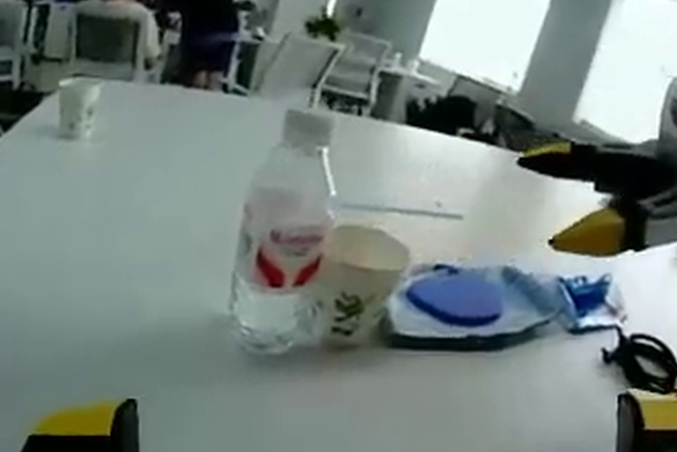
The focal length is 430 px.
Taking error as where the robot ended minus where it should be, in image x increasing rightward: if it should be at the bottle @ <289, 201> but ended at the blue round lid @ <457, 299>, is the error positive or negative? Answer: Positive
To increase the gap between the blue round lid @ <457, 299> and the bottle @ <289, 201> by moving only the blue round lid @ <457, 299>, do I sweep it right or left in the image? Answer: Right
